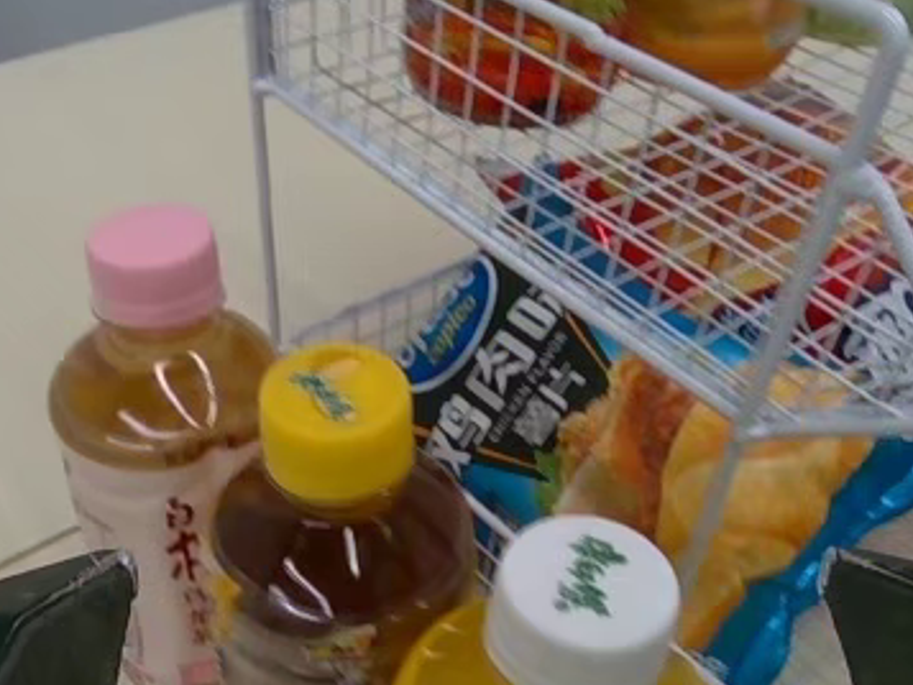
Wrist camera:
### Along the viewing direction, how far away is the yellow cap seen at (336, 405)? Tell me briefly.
I'd estimate 7.5 in.

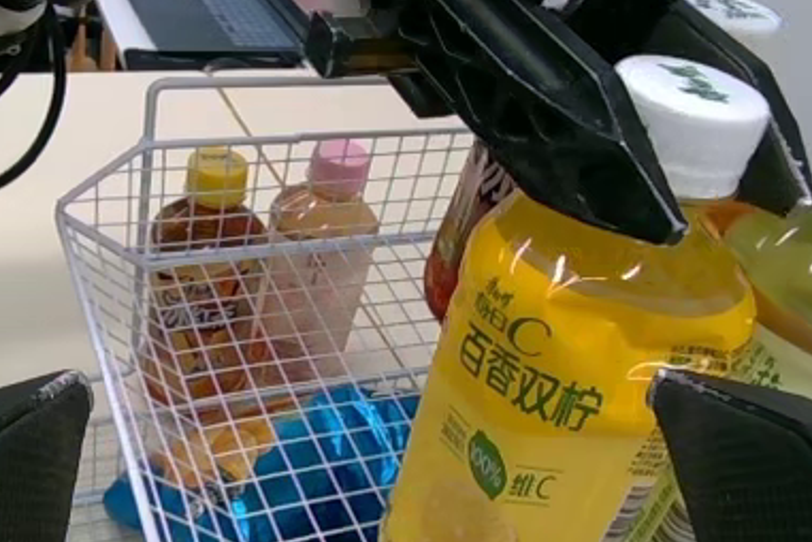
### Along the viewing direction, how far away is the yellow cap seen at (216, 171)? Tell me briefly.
I'd estimate 15.6 in.

